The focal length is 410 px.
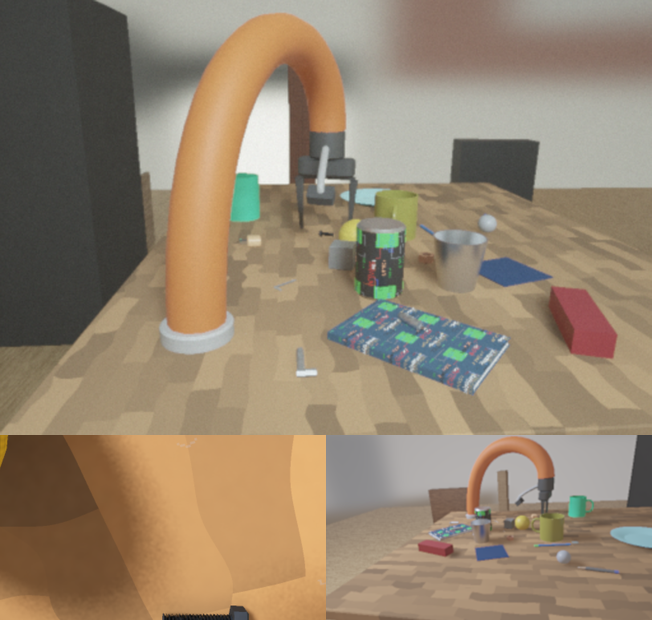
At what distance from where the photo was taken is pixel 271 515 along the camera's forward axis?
5.10 inches

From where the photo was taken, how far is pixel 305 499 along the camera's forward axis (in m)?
0.126

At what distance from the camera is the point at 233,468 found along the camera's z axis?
0.120 meters

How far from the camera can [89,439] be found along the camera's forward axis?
11.4 centimetres
